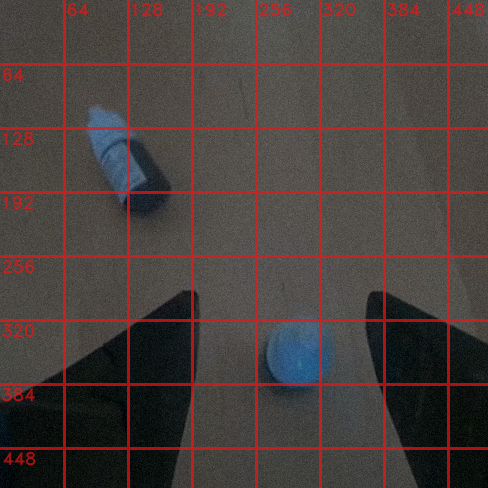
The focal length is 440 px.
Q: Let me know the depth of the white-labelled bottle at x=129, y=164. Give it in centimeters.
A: about 15.8 centimeters
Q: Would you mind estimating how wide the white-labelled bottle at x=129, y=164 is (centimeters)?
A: about 1.7 centimeters
